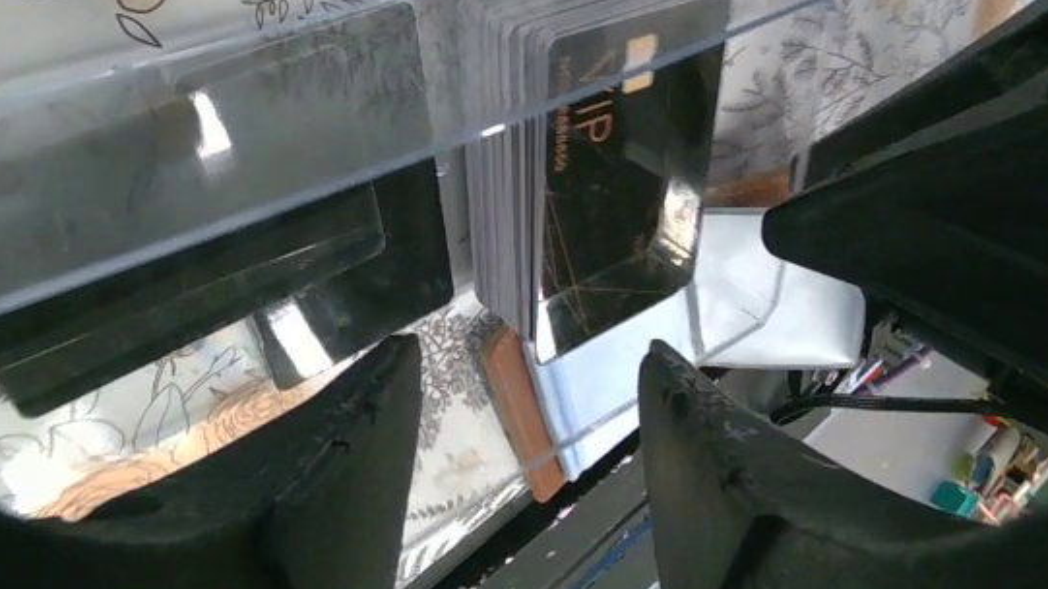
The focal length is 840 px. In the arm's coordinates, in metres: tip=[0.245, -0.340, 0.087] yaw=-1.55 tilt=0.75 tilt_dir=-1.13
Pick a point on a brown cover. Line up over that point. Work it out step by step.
Brown cover: at (512, 388)
Where the gripper would land: (331, 197)
Gap right in the picture ≈ 0.054 m
Gap up in the picture ≈ -0.093 m
Picture right, in the arm's axes = (cos(yaw), sin(yaw)) = (cos(-1.55), sin(-1.55)) = (0.021, -1.000)
Picture up, in the arm's axes = (-sin(yaw), cos(yaw)) = (1.000, 0.021)
Move = gap right × picture right + gap up × picture up = 0.054 × (0.021, -1.000) + (-0.093) × (1.000, 0.021) = (-0.092, -0.056) m
Goal = tip + move = (0.245, -0.340) + (-0.092, -0.056) = (0.153, -0.396) m
Distance to move = √((-0.092)² + (-0.056)²) = 0.108 m
Lined up to begin with (within 0.02 m)? 0.108 ≥ 0.02, so no
